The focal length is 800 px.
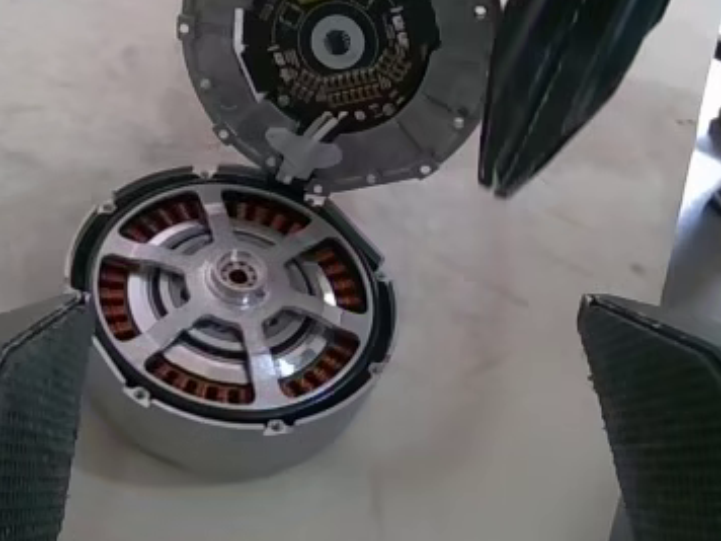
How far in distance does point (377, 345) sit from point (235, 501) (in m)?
0.057

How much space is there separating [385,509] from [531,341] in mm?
87

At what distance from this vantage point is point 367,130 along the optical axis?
0.236 m

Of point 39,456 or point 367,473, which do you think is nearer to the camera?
point 39,456

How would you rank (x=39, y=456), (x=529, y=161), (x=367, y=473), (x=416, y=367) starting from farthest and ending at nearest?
(x=416, y=367) → (x=367, y=473) → (x=529, y=161) → (x=39, y=456)

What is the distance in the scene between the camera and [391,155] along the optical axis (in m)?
0.239

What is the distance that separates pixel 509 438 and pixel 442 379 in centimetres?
2.6

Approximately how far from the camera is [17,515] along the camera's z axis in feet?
0.240

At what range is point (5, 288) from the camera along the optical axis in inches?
8.78

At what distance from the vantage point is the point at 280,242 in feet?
0.772

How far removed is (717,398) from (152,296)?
0.162m

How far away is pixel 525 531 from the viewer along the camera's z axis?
0.228m

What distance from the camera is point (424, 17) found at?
0.718 feet

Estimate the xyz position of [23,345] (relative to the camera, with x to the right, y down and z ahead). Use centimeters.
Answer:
(-3.5, 0.8, 7.8)

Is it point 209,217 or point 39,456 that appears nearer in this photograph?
point 39,456

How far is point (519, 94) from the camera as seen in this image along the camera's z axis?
0.569 ft

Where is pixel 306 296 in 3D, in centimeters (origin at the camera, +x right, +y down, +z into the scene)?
(-1.6, 0.7, 22.3)

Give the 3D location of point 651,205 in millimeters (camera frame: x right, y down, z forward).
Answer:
(123, -28, 352)

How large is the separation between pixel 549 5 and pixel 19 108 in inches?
7.42

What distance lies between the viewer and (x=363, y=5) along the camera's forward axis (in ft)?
0.720

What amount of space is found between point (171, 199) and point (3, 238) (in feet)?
0.179

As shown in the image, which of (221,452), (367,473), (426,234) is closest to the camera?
(221,452)

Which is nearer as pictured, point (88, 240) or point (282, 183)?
point (88, 240)
